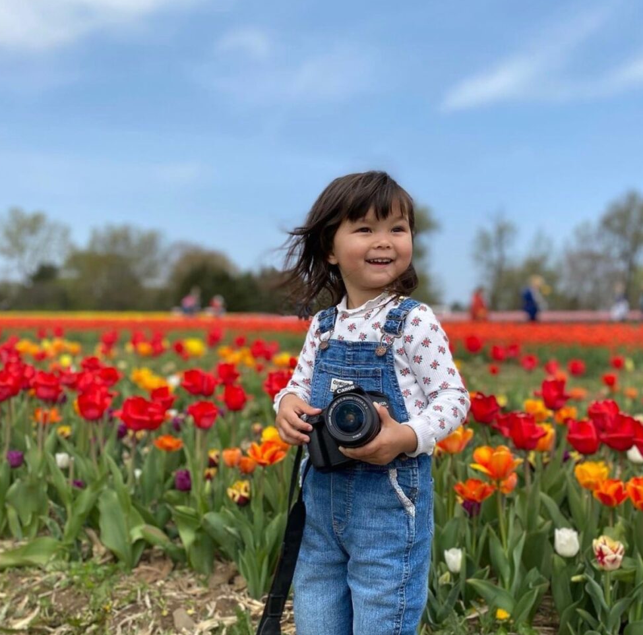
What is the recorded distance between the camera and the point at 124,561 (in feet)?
8.66

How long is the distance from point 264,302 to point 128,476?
83.6 feet

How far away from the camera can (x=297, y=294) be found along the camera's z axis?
218 centimetres

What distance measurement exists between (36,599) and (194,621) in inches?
23.2

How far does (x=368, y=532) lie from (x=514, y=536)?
761 mm

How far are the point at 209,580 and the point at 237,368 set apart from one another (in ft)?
13.0

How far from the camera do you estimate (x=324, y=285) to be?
2.08 metres

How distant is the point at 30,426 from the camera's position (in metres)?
3.61

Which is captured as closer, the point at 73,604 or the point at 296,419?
the point at 296,419

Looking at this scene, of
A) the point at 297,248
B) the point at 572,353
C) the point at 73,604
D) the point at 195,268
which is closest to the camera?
the point at 297,248

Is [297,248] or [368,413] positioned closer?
[368,413]

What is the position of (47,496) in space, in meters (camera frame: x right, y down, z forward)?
(-1.11, 0.72, 2.91)

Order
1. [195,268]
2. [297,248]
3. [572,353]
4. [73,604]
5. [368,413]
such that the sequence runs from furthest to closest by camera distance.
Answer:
[195,268], [572,353], [73,604], [297,248], [368,413]

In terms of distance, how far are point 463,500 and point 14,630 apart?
5.07ft

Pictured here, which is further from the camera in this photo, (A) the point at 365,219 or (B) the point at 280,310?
(B) the point at 280,310

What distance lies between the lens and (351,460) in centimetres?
171

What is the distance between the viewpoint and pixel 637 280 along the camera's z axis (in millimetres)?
44062

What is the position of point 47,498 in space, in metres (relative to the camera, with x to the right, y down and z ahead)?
(-1.10, 0.73, 2.91)

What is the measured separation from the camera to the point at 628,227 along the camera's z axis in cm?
4324

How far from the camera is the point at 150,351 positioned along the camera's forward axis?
6.14 meters

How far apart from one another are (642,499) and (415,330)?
0.92m

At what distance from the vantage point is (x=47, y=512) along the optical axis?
2.90 metres

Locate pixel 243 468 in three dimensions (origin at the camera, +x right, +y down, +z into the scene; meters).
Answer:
(-0.29, 0.56, 2.65)
